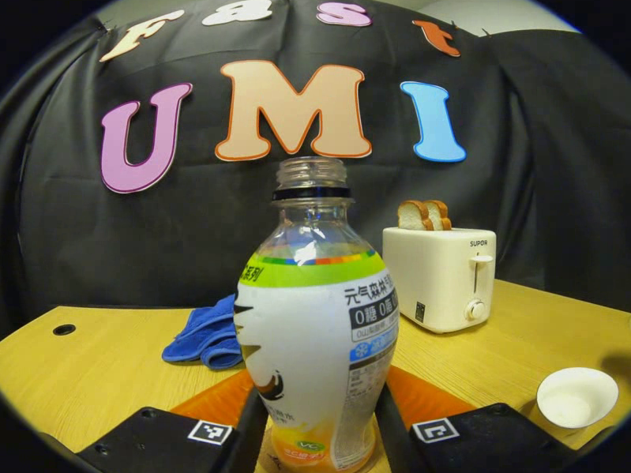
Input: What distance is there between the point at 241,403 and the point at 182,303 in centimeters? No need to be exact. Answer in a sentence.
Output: The segment joining the point at 241,403 and the point at 182,303 has a length of 54 cm.
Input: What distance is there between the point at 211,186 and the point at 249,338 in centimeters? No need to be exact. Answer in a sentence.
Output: The segment joining the point at 211,186 and the point at 249,338 has a length of 52 cm.
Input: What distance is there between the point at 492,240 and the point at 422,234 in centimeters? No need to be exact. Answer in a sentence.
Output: The segment joining the point at 492,240 and the point at 422,234 has a length of 10 cm.
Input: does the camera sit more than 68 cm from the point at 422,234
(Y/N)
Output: N.
